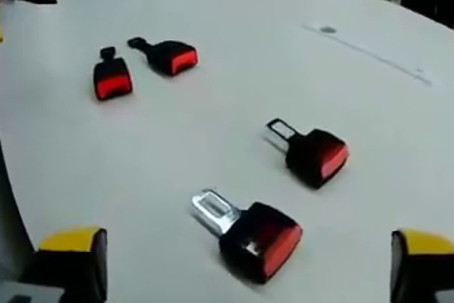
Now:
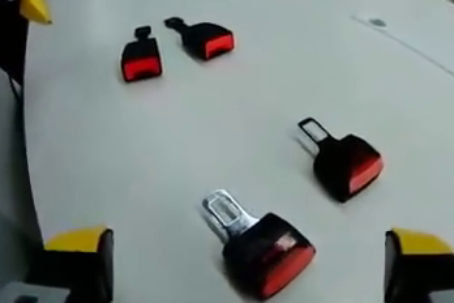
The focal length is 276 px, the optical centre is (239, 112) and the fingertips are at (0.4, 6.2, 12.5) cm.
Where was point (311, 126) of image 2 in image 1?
[278, 125]
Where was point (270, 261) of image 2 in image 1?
[264, 246]
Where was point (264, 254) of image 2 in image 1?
[257, 241]
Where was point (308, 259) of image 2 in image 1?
[297, 239]
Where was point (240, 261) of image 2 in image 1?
[237, 250]
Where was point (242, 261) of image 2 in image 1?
[238, 250]
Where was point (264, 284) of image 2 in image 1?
[262, 267]
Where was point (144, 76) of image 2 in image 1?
[115, 94]
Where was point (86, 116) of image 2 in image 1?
[64, 134]
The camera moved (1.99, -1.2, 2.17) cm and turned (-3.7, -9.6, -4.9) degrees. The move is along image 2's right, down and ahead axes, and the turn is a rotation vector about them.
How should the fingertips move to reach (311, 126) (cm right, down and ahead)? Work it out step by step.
In image 1: (278, 125)
Lens distortion: too large to triangulate
Estimated depth ~ 26.3 cm
Right of the camera = (x - centre x) * depth / focal length = (311 - 239) * 26.3 / 276 = 6.9 cm
Down from the camera = (y - centre y) * depth / focal length = (126 - 112) * 26.3 / 276 = 1.3 cm
Offset = (right, down, depth) - fingertips = (6.9, 1.3, 26.3) - (0.4, 6.2, 12.5) = (6.5, -4.9, 13.8) cm
Would the fingertips close on that exact spot? no
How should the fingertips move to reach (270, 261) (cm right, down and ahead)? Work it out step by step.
In image 1: (264, 246)
Lens distortion: too large to triangulate
Estimated depth ~ 15.2 cm
Right of the camera ~ 1.9 cm
Down from the camera ~ 9.2 cm
Offset = (right, down, depth) - fingertips = (1.9, 9.2, 15.2) - (0.4, 6.2, 12.5) = (1.5, 3.0, 2.7) cm
Would the fingertips close on that exact spot? no
